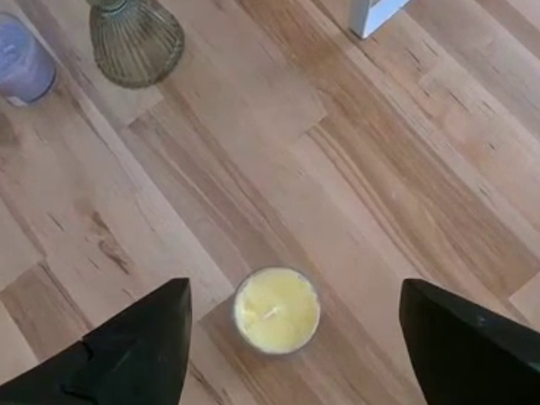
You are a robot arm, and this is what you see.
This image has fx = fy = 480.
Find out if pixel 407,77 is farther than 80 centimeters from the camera no
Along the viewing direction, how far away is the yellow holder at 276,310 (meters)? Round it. 0.28 meters
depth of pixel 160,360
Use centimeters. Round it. 8 centimeters
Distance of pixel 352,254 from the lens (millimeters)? 315 millimeters
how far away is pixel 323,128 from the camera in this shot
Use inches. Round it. 13 inches
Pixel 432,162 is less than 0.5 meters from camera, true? yes
